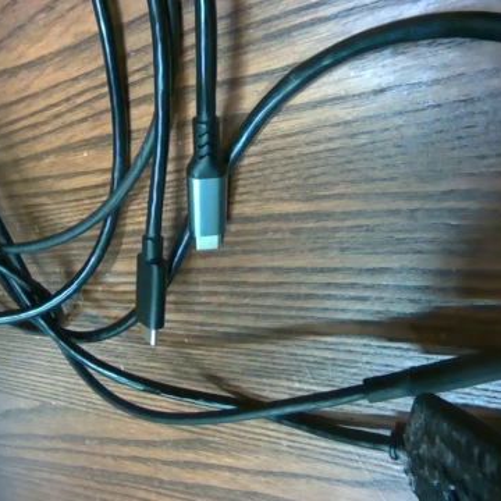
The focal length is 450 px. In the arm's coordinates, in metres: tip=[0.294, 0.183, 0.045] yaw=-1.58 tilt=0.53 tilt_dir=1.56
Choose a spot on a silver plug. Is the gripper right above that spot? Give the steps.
Silver plug: at (206, 209)
Going straight down, the gripper lands at: (284, 297)
Offset right in the picture ~ -0.021 m
Offset up in the picture ~ 0.029 m
Picture right, in the arm's axes = (cos(yaw), sin(yaw)) = (cos(-1.58), sin(-1.58)) = (-0.009, -1.000)
Picture up, in the arm's axes = (-sin(yaw), cos(yaw)) = (1.000, -0.009)
Move = offset right * picture right + offset up * picture up = -0.021 * (-0.009, -1.000) + 0.029 * (1.000, -0.009) = (0.029, 0.021) m
New position = tip + move = (0.294, 0.183) + (0.029, 0.021) = (0.323, 0.204) m
Distance to move = sqrt(0.029**2 + 0.021**2) = 0.036 m
Lined up (within 0.02 m)? 0.036 >= 0.02, so no
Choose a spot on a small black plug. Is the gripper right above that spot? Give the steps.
Small black plug: at (150, 301)
Going straight down, the gripper lands at: (284, 297)
Offset right in the picture ~ -0.038 m
Offset up in the picture ~ -0.004 m
Picture right, in the arm's axes = (cos(yaw), sin(yaw)) = (cos(-1.58), sin(-1.58)) = (-0.009, -1.000)
Picture up, in the arm's axes = (-sin(yaw), cos(yaw)) = (1.000, -0.009)
Move = offset right * picture right + offset up * picture up = -0.038 * (-0.009, -1.000) + (-0.004) * (1.000, -0.009) = (-0.004, 0.038) m
New position = tip + move = (0.294, 0.183) + (-0.004, 0.038) = (0.290, 0.221) m
Distance to move = sqrt((-0.004)**2 + 0.038**2) = 0.038 m
Lined up (within 0.02 m)? 0.038 >= 0.02, so no
